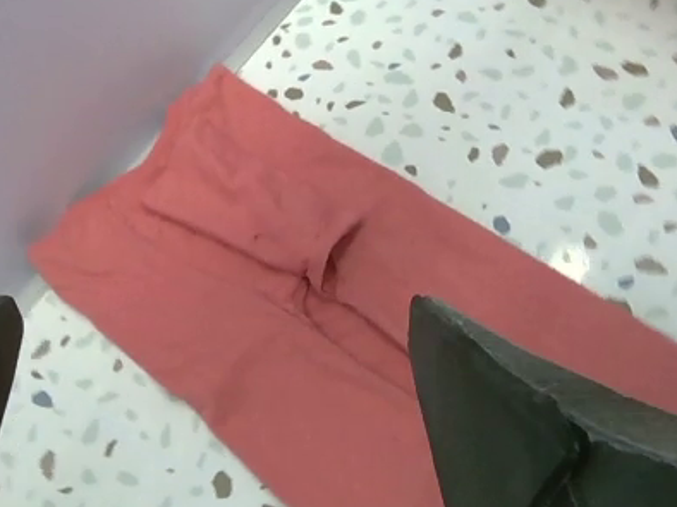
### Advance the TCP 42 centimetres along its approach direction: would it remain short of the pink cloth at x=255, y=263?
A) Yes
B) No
B) No

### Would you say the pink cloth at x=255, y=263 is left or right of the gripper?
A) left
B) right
B) right

